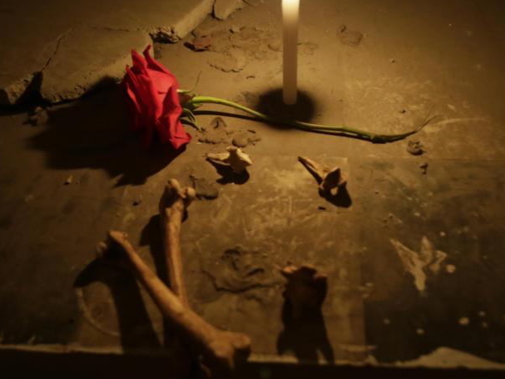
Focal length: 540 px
Say the depth of the white candle at x=290, y=15. Report lengths in mm. Tell me briefly. I'd say 561 millimeters.
What's the camera's distance to the rose stem at x=298, y=122? Report lengths in mm. Tell me briefly. Somewhere near 599 millimeters.
Along the viewing direction, how far away is the red rose at x=154, y=101? Report lengths in mm. Tell me briefly. I'd say 504 millimeters.
Is the spot at pixel x=410, y=262 less than 300 millimeters from the camera? Answer yes or no. No
